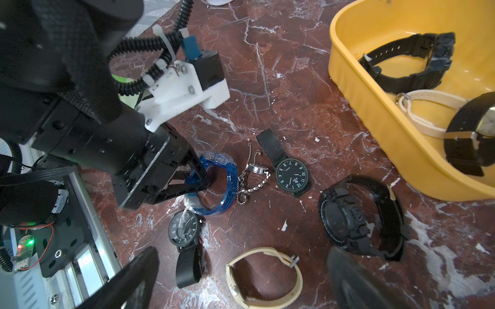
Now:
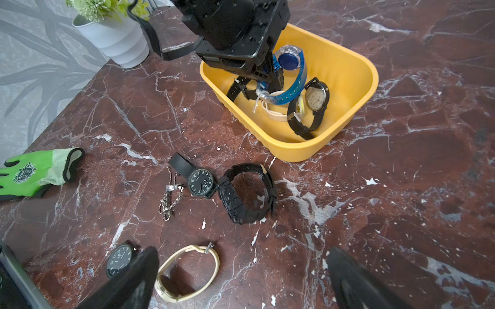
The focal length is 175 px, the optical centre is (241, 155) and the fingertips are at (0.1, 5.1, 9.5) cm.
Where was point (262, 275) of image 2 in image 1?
out of view
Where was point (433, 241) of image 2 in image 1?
out of view
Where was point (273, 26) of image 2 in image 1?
out of view
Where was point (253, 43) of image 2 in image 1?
out of view
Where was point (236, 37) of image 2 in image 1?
out of view
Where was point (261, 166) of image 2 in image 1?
[388, 189]
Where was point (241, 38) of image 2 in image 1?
out of view
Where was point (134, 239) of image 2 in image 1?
[200, 209]
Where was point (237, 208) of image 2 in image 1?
[359, 238]
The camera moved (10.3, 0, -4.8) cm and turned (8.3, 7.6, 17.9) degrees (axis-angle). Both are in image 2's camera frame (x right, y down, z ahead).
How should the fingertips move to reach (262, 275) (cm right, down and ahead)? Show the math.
Same point in image 1: out of view, so can't triangulate
Depth by eye ≈ 20.3 cm
Right of the camera ≈ 2.4 cm
Down from the camera ≈ 13.0 cm
From the fingertips = (right, down, depth) - fingertips = (2.4, 13.0, 20.3) - (0.1, 5.1, 9.5) = (2.3, 7.9, 10.8) cm
Would closing now pinch that exact spot? no
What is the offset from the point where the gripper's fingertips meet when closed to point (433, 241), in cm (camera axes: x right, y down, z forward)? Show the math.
Same point in image 1: out of view, so can't triangulate
Depth by eye ≈ 18.1 cm
Right of the camera ≈ 20.0 cm
Down from the camera ≈ 8.3 cm
From the fingertips = (right, down, depth) - fingertips = (20.0, 8.3, 18.1) - (0.1, 5.1, 9.5) = (19.9, 3.2, 8.6) cm
Would closing now pinch that exact spot? no
